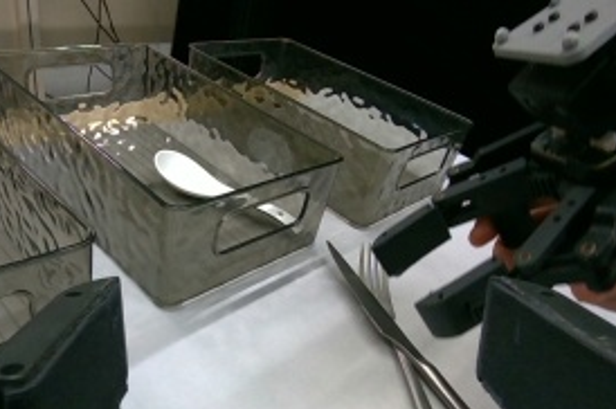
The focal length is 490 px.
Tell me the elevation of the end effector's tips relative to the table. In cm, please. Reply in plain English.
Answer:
The drop is 14.6 centimetres.
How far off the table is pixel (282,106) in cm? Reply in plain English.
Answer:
Its height is 7.0 centimetres.
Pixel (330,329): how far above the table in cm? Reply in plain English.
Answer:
Its height is 0.0 centimetres.
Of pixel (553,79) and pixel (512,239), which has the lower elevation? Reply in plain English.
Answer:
Pixel (512,239) is lower.
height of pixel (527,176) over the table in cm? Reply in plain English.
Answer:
It's 13.4 centimetres up.
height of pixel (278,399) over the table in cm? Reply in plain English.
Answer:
It's 0.0 centimetres up.
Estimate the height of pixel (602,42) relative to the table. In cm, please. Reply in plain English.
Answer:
Its height is 19.9 centimetres.
